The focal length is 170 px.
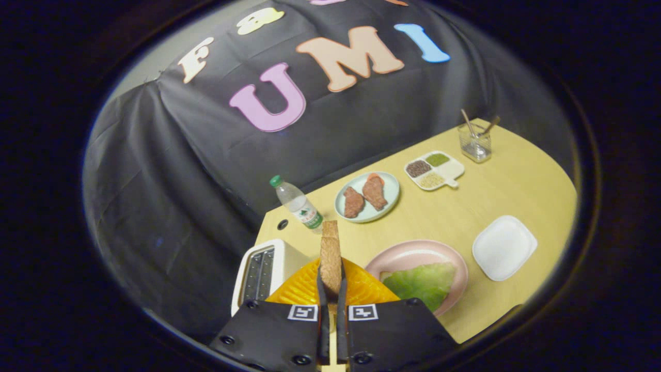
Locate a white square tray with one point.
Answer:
[504,247]

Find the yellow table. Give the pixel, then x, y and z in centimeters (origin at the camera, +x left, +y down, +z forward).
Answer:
(465, 212), at (-29.3, 5.0, 30.2)

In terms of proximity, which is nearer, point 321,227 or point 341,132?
point 321,227

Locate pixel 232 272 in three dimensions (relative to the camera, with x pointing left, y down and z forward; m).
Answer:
(0.524, 0.458, 0.648)

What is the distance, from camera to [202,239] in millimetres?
590

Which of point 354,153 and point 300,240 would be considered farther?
point 354,153

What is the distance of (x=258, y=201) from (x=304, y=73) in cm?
78.3

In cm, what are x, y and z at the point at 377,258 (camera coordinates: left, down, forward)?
(-8.3, 15.0, 30.8)

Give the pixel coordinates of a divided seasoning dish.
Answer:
[454,169]

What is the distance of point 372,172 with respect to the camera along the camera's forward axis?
1.835ft

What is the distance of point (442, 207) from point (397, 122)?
0.504 metres

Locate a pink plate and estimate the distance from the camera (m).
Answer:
(413, 253), 0.291 m

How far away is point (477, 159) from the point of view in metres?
0.361

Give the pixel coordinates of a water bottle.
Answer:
[299,205]

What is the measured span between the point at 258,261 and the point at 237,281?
6.7 cm

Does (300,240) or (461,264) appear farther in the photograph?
(300,240)

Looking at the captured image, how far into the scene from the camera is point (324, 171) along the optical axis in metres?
0.812

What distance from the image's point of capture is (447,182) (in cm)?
37.8

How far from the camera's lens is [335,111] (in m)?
0.633

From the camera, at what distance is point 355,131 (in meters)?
0.688

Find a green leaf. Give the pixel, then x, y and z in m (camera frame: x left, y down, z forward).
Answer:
(421,283), at (-0.142, 0.172, 0.217)

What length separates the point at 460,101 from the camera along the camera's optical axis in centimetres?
52.2

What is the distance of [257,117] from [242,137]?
0.442ft
